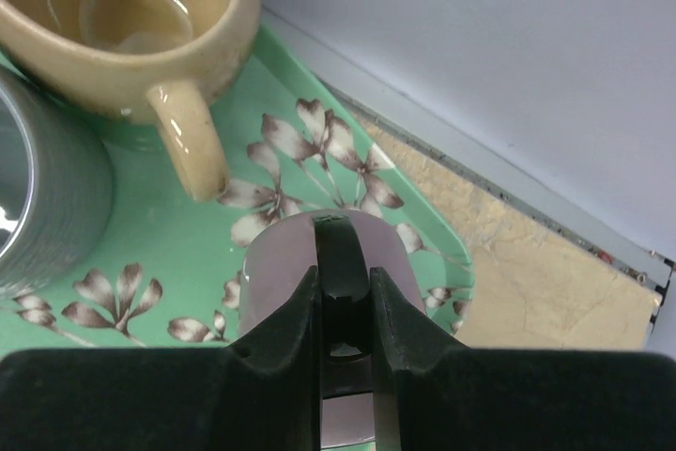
**On which side of the mug seen at (139, 58) does the gripper appear in the picture, right or left?**
right

**I need the green tray seen at (170, 251) lined up with the gripper without moving the gripper. Should I move it left or right, as it appears in the image?**
right

**Moving the gripper 100 millimeters ahead, are its fingertips carried past the green tray seen at (170, 251)? (Y/N)**
Y

**Would a 80 millimeters advance of the gripper leave its fingertips short of the spot where they're even with the mug seen at (139, 58)? (Y/N)**
N

**The mug seen at (139, 58) doesn't move. Which direction in the frame, up or down, does the green tray seen at (170, 251) have to travel to reach it?**
up

